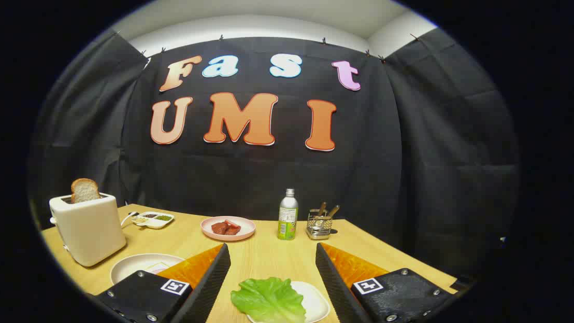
[request] From the camera's point of view, is the spot at pixel (281, 198) more than 0.5 m away?
A) No B) Yes
[reply] B) Yes
[request] How far is the bottle seen at (288, 214) from where the picture was taken?
A) 0.515 m B) 0.773 m
[reply] A) 0.515 m
[request] what is distance of the spot at pixel (343, 147) to the camera
A) 0.596 m B) 1.211 m C) 1.726 m D) 0.850 m
[reply] D) 0.850 m
[request] Which of the two, the black cloth wall seen at (259, 175) or the small divided dish seen at (153, 220), is further from the camera?
A) the small divided dish B) the black cloth wall
[reply] B) the black cloth wall
[request] What's the depth of the spot at pixel (196, 165) in this frame?
A) 0.465 m B) 0.810 m
[reply] B) 0.810 m
[request] How far is the spot at pixel (386, 69) from me, looking through this camera?
A) 0.488 m B) 0.185 m C) 0.301 m D) 0.791 m
[reply] D) 0.791 m
[request] Let me know the depth of the spot at pixel (147, 164).
A) 0.799 m B) 0.468 m C) 0.274 m
[reply] A) 0.799 m
